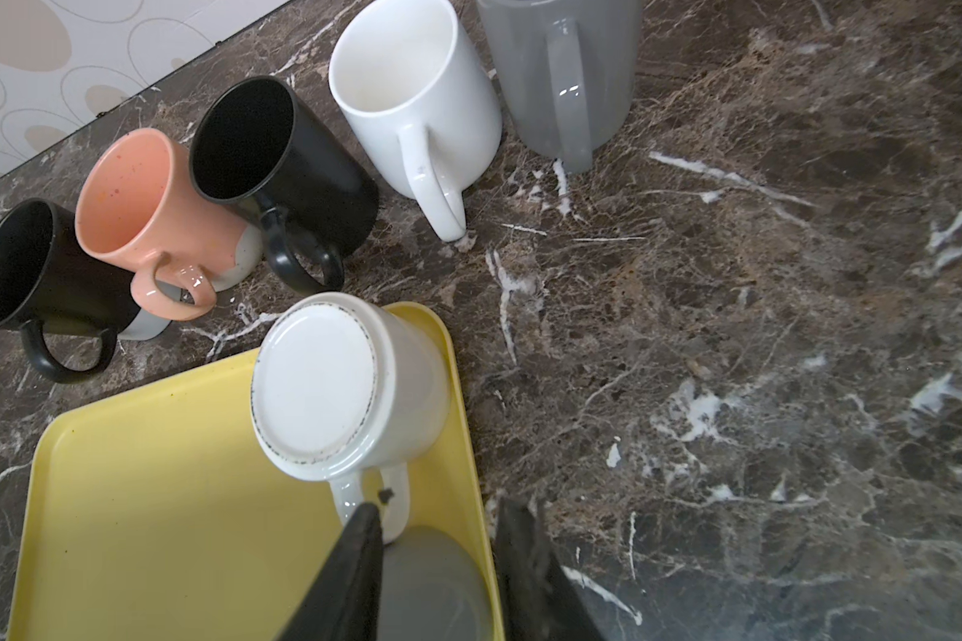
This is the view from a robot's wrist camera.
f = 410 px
Q1. gripper left of the black mug at [250, 158]? Reply YES or NO.
A1. NO

Q2. Does the claw lie to the right of the white mug at [393, 112] here? Reply YES or NO.
A2. YES

Q3. What's the vertical direction in the image for the gripper to approach the white mug at [393, 112]?
A3. up

Q4. In which vertical direction within the image would the gripper move away from the black mug at [250, 158]?
A4. down

